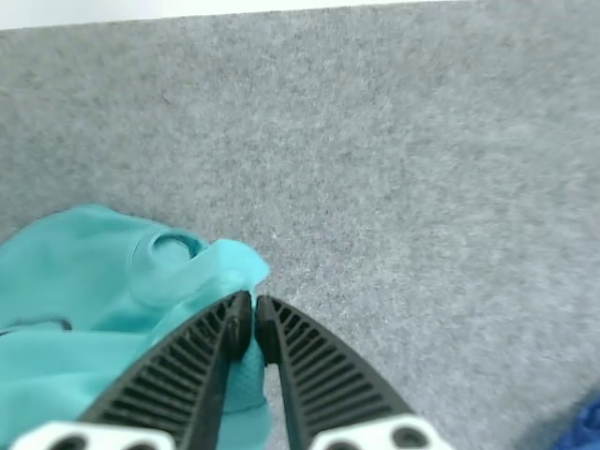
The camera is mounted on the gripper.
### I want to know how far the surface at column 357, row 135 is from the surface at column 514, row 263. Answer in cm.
Approx. 16.0 centimetres

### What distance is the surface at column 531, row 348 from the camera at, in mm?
Approx. 303 millimetres

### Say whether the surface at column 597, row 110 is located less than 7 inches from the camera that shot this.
No

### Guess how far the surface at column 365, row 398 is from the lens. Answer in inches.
Approx. 3.3 inches

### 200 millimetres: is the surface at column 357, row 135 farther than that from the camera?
Yes

